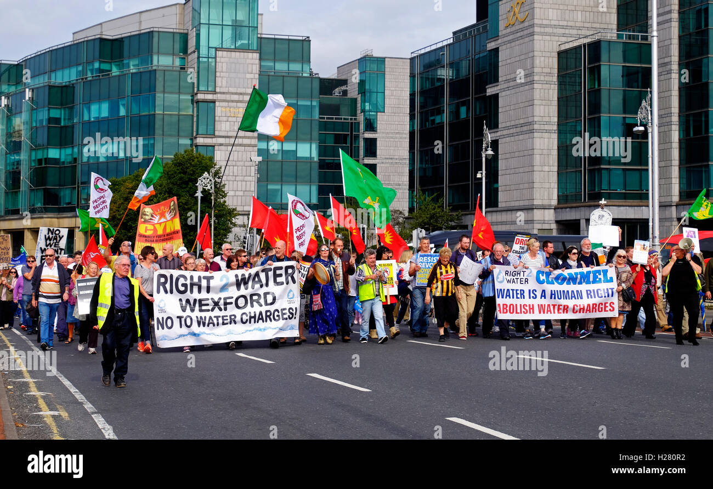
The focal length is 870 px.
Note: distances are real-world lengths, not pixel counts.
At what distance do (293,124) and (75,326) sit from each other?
201ft

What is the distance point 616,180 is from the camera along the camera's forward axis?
54.4 metres

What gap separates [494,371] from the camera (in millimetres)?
11992

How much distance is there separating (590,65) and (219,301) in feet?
146

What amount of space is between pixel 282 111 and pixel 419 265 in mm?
6524

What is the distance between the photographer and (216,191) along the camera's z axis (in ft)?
199

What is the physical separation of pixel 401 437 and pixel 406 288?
13.2m

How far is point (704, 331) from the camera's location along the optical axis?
65.8ft

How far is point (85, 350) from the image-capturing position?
1633 centimetres

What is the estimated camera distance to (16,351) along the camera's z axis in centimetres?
1672

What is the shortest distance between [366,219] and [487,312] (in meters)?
44.1

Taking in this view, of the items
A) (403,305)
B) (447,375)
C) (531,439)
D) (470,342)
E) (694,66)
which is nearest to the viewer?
(531,439)

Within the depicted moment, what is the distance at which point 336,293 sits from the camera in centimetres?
1677

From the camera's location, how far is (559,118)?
5772cm

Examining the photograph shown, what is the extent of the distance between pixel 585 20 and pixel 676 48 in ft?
25.5

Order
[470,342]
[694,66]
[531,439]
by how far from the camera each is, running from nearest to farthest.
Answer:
1. [531,439]
2. [470,342]
3. [694,66]

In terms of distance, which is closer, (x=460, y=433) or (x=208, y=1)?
(x=460, y=433)

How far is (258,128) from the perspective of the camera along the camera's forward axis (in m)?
21.7

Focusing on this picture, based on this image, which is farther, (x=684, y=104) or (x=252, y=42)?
(x=252, y=42)

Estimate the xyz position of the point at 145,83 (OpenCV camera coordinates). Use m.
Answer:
(-19.15, -14.58, 78.38)

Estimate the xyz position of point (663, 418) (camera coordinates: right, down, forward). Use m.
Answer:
(2.96, 1.68, 8.34)

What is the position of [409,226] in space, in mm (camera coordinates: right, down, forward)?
(4458, -1547, 72875)

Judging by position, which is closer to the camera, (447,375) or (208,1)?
(447,375)
